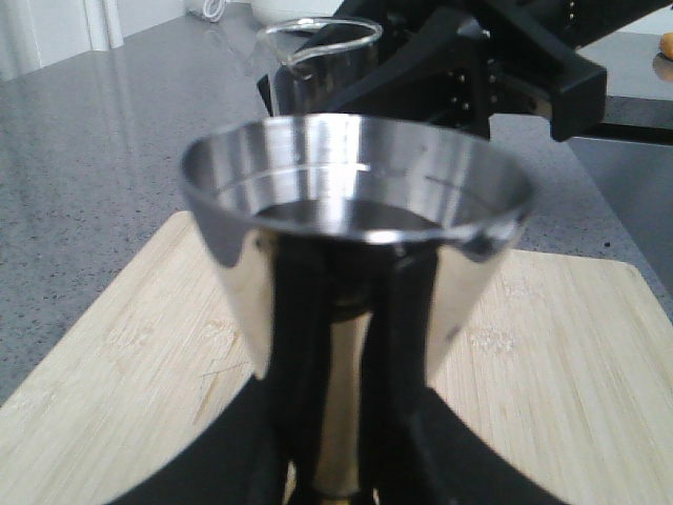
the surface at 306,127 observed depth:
4.5 inches
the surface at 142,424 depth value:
7.5 inches
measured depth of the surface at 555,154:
19.6 inches
